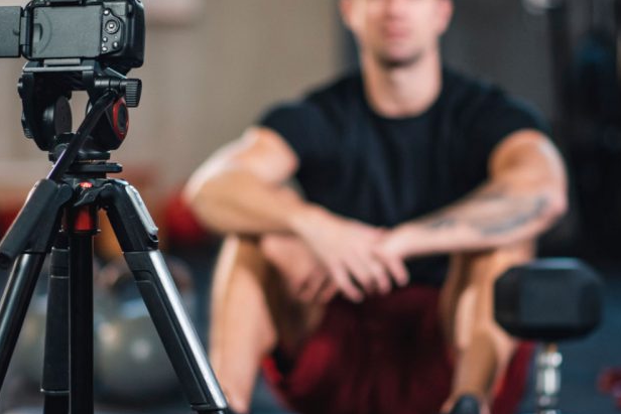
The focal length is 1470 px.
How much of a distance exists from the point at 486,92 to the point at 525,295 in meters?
0.56

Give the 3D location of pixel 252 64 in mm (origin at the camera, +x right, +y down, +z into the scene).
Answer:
(-286, -702, 7235)

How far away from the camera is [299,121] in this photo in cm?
272

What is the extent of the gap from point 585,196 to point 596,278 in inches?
170

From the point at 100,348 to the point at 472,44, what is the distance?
4.41 meters

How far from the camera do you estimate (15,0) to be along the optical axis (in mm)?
6950

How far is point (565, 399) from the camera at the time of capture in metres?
3.42

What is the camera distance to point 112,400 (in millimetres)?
3254

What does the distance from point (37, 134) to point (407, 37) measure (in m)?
1.26

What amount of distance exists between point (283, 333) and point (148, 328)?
2.00 ft

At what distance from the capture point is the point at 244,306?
8.50 ft

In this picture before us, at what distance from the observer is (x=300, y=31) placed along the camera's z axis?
23.8 ft

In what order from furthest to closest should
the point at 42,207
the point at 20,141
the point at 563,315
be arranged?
the point at 20,141, the point at 563,315, the point at 42,207

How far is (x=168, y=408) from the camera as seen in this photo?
10.6 feet

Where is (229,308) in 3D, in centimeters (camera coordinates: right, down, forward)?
(-14, 18, 259)

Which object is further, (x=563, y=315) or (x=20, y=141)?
(x=20, y=141)

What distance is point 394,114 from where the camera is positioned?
277 centimetres

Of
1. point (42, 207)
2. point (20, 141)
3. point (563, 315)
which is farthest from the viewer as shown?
point (20, 141)

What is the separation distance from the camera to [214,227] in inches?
102

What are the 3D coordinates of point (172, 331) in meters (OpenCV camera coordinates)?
(-0.14, 0.13, 1.50)

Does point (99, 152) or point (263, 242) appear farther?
point (263, 242)

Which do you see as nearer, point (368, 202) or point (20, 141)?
point (368, 202)

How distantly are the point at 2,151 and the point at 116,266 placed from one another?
3724mm
